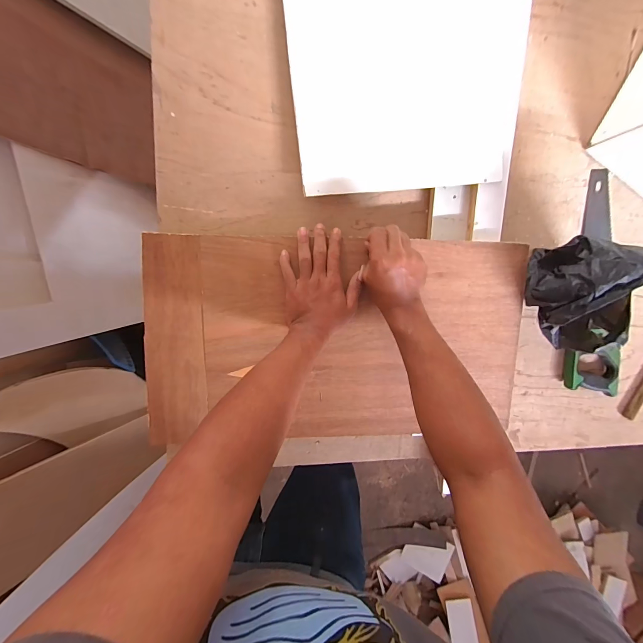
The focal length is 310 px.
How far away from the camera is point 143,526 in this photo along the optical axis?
219 millimetres

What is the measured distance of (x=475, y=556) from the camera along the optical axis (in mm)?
299

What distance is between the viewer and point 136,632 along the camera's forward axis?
0.17m

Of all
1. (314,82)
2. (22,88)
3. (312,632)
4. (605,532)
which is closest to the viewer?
(312,632)

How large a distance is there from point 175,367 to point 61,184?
664 mm

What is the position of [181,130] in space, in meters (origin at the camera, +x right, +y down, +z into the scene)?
(-0.205, -0.281, 0.453)

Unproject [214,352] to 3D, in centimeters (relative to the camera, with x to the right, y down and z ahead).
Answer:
(-17.3, 4.9, 49.7)

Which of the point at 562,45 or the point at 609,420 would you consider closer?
the point at 562,45

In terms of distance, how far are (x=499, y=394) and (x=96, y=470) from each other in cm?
108.3

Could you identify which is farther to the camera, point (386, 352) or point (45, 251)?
point (45, 251)

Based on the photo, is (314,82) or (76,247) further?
(76,247)

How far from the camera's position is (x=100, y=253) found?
2.885 ft

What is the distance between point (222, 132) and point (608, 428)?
949mm

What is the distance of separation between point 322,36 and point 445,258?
37.7 centimetres

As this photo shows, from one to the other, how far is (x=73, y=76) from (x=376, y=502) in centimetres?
180.5

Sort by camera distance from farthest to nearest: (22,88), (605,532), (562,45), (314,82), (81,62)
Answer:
(605,532)
(81,62)
(22,88)
(562,45)
(314,82)

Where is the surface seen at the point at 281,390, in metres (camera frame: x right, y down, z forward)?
(-0.047, 0.080, 0.358)

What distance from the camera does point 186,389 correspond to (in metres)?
0.50

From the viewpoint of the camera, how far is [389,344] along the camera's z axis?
516 millimetres

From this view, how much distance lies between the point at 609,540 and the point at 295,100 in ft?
6.85

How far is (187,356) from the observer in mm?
496

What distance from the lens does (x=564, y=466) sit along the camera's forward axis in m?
1.49

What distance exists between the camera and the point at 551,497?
4.880 feet
